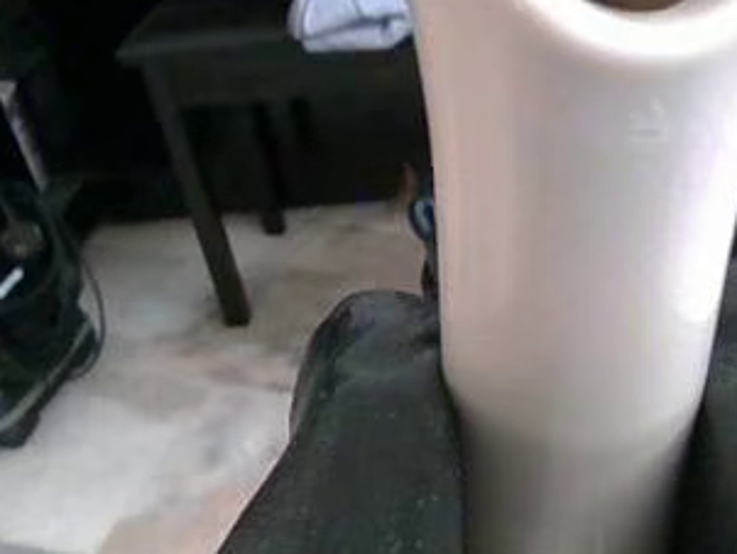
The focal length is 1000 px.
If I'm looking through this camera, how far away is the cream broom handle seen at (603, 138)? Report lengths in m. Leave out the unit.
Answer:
0.059
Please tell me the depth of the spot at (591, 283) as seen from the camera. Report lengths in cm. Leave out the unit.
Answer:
6.4
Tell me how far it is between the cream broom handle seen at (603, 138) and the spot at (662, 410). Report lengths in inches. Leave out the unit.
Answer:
0.9
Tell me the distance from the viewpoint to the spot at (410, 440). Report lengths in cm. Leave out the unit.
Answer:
7.0
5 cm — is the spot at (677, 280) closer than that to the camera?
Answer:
no
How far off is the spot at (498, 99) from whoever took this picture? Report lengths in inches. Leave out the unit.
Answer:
2.4
